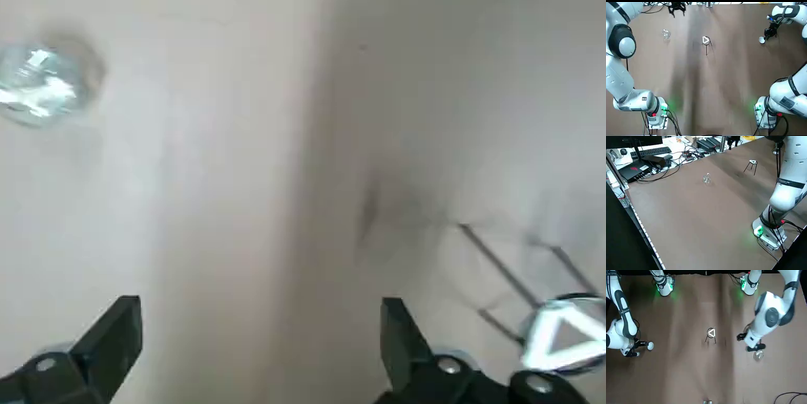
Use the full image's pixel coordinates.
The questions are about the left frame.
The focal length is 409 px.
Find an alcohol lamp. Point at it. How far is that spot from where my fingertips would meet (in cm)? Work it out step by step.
Where the fingertips would meet: pixel (263, 302), depth ≈ 15.6 cm
Alcohol lamp: pixel (37, 86), depth ≈ 40.3 cm
Forward = object depth - fingertip depth = 40.3 - 15.6 = 24.7 cm
Right of the fingertips ≈ -23.9 cm
Down from the fingertips ≈ -13.4 cm
Distance = √(forward² + right² + down²) = √(24.7² + (-23.9)² + (-13.4)²) = 36.9 cm
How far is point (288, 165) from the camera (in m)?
0.425
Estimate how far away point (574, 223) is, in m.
0.443
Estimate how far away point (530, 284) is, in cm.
46.4
